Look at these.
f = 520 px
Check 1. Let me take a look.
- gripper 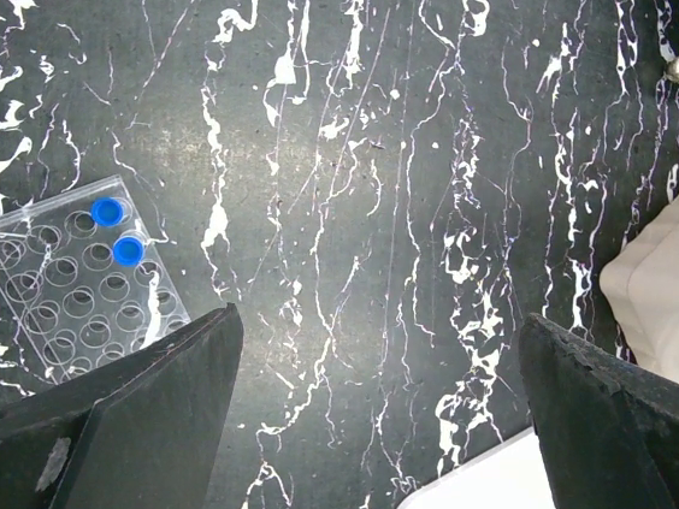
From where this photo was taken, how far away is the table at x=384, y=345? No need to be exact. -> roughly 39 cm
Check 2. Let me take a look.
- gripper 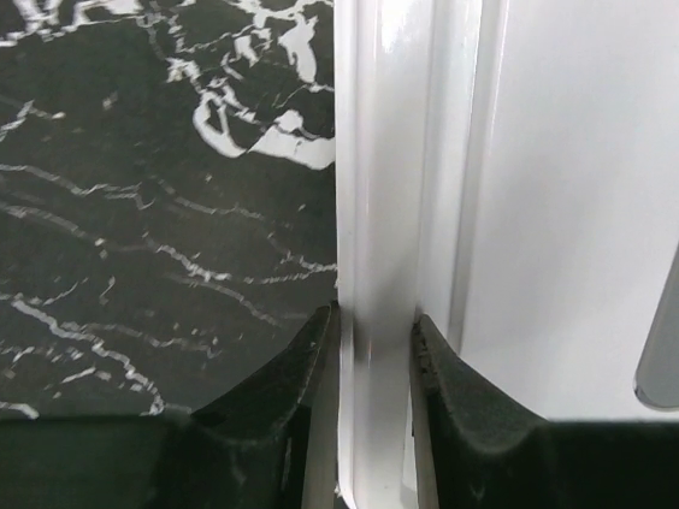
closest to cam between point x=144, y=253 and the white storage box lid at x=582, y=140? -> the white storage box lid at x=582, y=140
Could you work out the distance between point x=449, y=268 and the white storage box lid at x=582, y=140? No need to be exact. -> roughly 5 cm
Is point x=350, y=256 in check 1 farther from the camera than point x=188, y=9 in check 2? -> yes
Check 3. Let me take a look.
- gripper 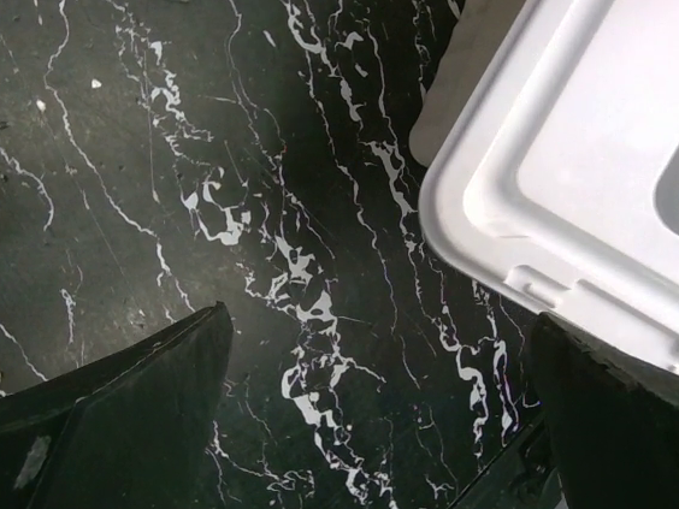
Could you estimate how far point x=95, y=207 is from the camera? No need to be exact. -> roughly 27 cm
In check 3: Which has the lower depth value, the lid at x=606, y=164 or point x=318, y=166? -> the lid at x=606, y=164
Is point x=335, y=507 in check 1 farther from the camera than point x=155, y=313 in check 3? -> yes
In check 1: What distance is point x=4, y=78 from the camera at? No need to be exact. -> roughly 29 cm
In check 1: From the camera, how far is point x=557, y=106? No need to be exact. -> roughly 42 cm
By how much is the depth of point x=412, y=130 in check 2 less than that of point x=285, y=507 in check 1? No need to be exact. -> 26 cm
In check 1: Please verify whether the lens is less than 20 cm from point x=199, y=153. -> no
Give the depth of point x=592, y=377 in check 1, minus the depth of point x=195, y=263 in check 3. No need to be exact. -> -21 cm
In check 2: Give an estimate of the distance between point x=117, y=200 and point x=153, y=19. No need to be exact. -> roughly 7 cm
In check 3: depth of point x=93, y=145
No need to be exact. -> roughly 27 cm
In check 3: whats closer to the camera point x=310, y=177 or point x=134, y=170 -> point x=134, y=170
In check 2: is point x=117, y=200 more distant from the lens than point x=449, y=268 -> yes
